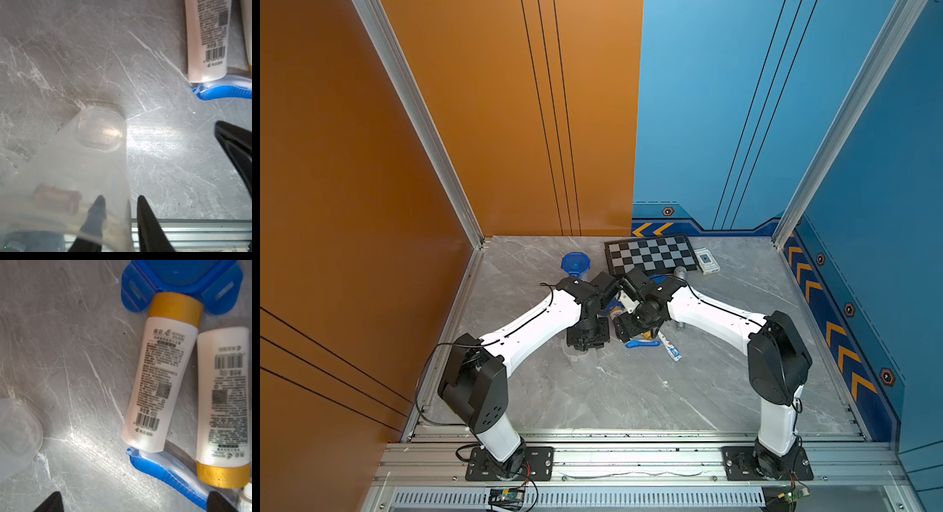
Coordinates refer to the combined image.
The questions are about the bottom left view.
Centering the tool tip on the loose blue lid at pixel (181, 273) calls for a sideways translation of 0.036 m to the right.
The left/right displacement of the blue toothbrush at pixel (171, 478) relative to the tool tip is 0.033 m to the right.
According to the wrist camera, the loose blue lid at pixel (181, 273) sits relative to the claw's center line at 0.112 m up.
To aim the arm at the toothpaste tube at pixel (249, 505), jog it 0.097 m to the right and 0.051 m down.
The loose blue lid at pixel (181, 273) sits 0.137 m from the camera.
